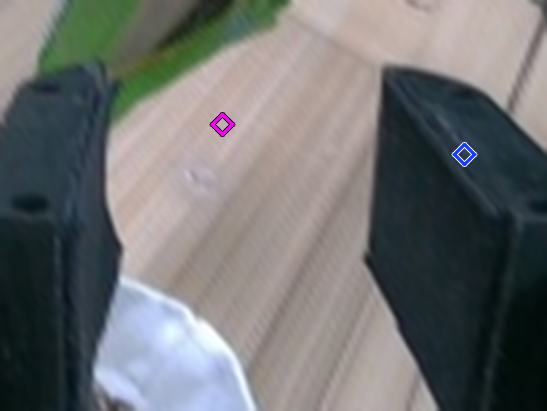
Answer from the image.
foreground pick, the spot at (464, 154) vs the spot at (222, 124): The spot at (464, 154)
